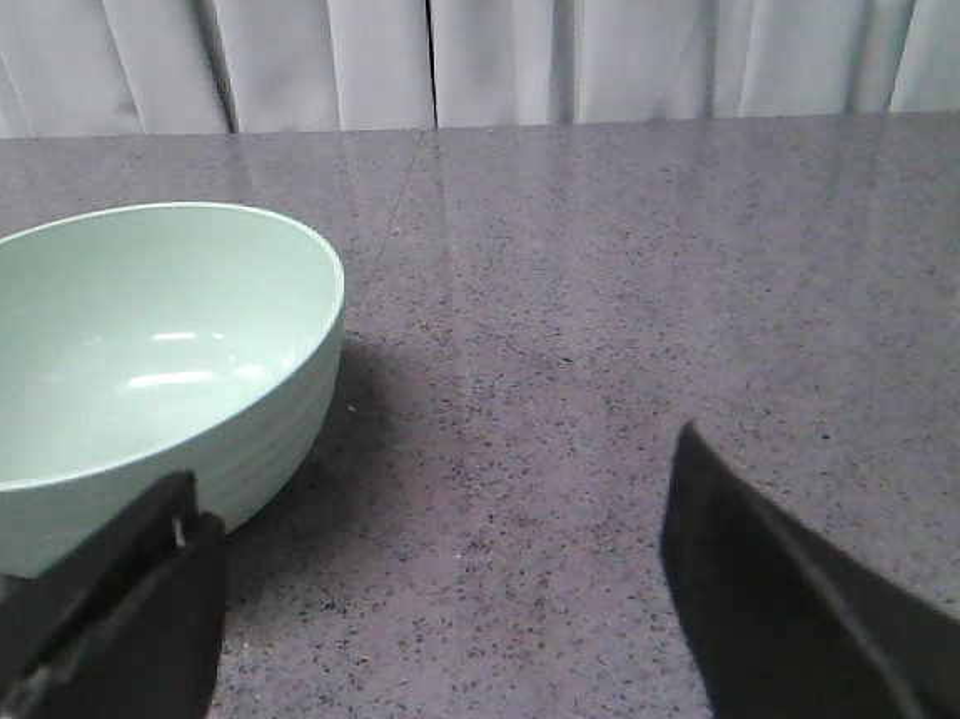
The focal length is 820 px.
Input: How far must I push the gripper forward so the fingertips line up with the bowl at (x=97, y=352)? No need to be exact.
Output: About 28 centimeters.
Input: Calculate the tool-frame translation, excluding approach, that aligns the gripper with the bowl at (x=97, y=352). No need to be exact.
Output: 17 centimeters to the left and 10 centimeters down.
